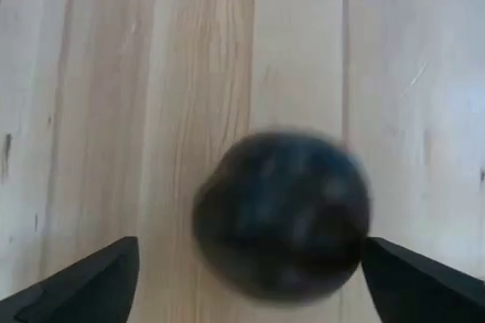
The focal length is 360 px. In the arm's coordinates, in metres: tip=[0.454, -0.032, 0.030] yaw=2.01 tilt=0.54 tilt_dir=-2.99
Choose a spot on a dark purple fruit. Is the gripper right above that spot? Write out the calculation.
Dark purple fruit: at (283, 215)
Where the gripper would land: (258, 253)
Gap right in the picture: about 0.005 m
Gap up in the picture: about 0.011 m
Picture right, in the arm's axes = (cos(yaw), sin(yaw)) = (cos(2.01), sin(2.01)) = (-0.425, 0.905)
Picture up, in the arm's axes = (-sin(yaw), cos(yaw)) = (-0.905, -0.425)
Move = gap right * picture right + gap up * picture up = 0.005 * (-0.425, 0.905) + 0.011 * (-0.905, -0.425) = (-0.012, 0.000) m
Target = tip + move = (0.454, -0.032) + (-0.012, 0.000) = (0.442, -0.032) m
Distance to move = sqrt((-0.012)^2 + 0.000^2) = 0.012 m
Lined up (within 0.02 m)? 0.012 < 0.02, so yes
